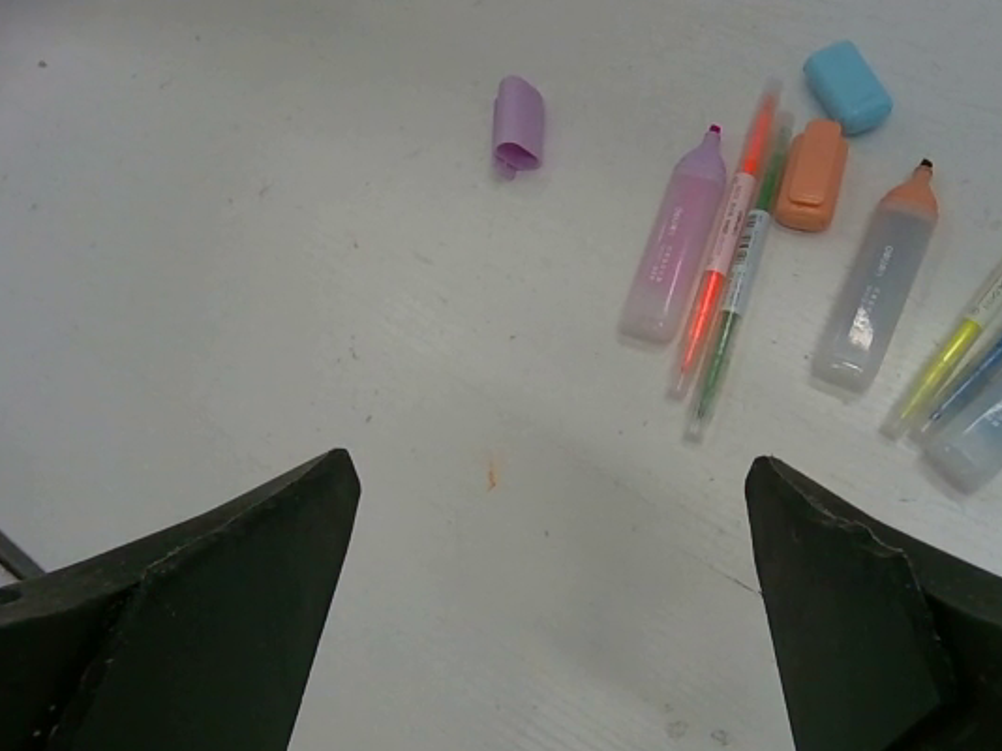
**Could you tell me the width of the light blue block?**
~2.4 cm.

